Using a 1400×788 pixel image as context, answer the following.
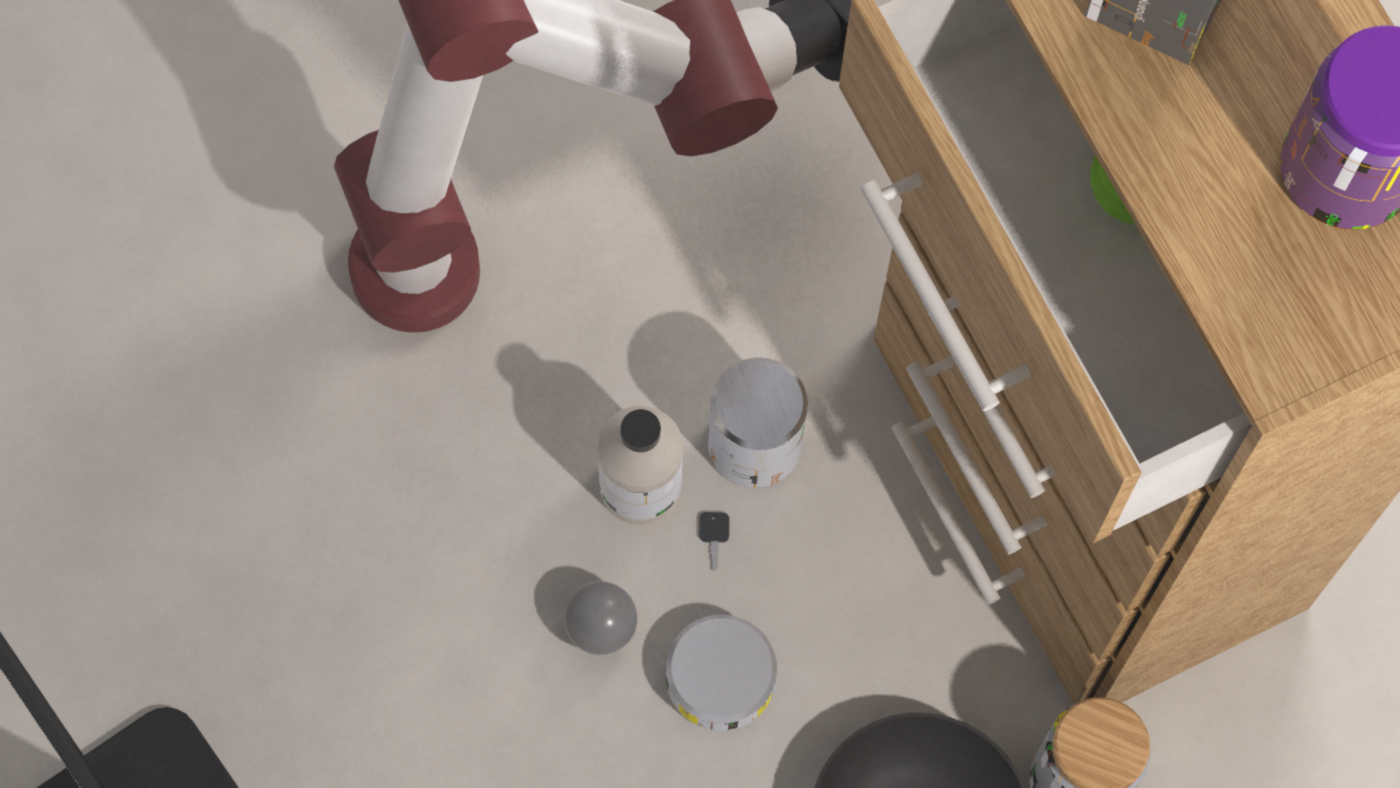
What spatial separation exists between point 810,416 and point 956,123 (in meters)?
0.59

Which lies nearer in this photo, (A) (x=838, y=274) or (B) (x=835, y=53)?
(B) (x=835, y=53)

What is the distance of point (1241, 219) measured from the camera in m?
1.93

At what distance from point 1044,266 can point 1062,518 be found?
32.9 cm

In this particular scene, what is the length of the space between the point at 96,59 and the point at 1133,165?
1.10 metres

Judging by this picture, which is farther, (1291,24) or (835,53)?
(835,53)

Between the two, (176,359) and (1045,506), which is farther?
(176,359)

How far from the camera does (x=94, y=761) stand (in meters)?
2.54

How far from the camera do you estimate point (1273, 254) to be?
75.58 inches

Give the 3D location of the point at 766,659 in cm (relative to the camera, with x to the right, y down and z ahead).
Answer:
(5.1, 20.3, 255.0)

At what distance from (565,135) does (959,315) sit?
1.571 ft

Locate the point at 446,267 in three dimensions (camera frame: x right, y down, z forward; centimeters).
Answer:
(-20.0, -10.0, 263.0)

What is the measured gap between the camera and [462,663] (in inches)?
101.58

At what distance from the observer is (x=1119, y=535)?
222.3 centimetres

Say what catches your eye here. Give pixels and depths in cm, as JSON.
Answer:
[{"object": "jar", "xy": [1093, 748], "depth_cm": 242.7}, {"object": "bottle", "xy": [640, 465], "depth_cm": 250.5}]

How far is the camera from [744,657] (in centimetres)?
255.0

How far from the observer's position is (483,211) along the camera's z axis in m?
2.70

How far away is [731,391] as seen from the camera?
2537mm
